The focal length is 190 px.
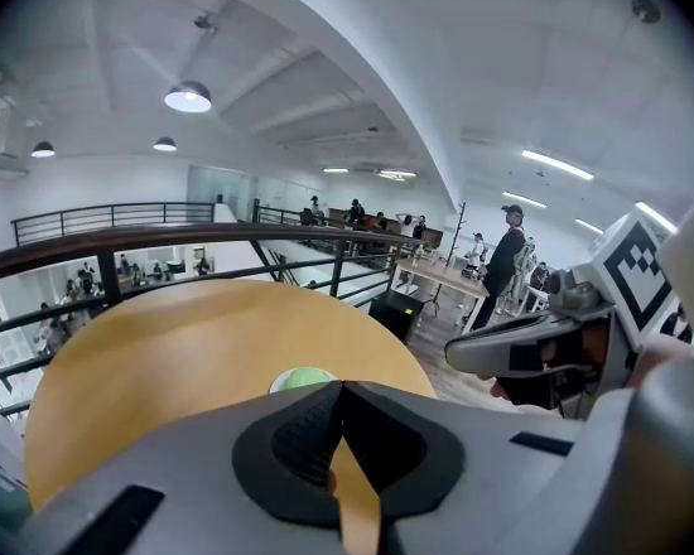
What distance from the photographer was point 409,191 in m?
6.191

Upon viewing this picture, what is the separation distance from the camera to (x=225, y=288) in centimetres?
70.9

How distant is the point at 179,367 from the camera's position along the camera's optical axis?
30.8 cm

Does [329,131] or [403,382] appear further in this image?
[329,131]

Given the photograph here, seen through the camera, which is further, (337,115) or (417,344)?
(337,115)

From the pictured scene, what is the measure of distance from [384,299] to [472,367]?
154.9 cm

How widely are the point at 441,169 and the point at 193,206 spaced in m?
6.548

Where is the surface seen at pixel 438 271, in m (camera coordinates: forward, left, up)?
(2.094, -1.059, 0.073)

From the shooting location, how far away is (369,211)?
6907mm

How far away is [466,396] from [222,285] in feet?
6.994

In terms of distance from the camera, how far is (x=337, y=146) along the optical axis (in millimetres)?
5698

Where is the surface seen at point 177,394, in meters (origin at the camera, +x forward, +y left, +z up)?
(0.252, 0.328, -0.223)

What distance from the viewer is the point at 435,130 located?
216.0cm

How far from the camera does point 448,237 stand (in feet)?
19.579

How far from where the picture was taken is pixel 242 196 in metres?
6.008

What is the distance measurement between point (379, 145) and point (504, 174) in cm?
371.3

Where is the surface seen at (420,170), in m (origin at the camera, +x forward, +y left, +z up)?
(5.631, -2.419, 3.508)

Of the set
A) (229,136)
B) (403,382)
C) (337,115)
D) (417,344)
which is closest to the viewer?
(403,382)

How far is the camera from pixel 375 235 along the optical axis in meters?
1.879

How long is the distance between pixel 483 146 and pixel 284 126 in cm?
543.2

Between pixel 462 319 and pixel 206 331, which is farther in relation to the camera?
pixel 462 319

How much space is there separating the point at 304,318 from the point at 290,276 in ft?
16.925

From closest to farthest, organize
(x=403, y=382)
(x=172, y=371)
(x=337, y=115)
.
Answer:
(x=172, y=371) < (x=403, y=382) < (x=337, y=115)
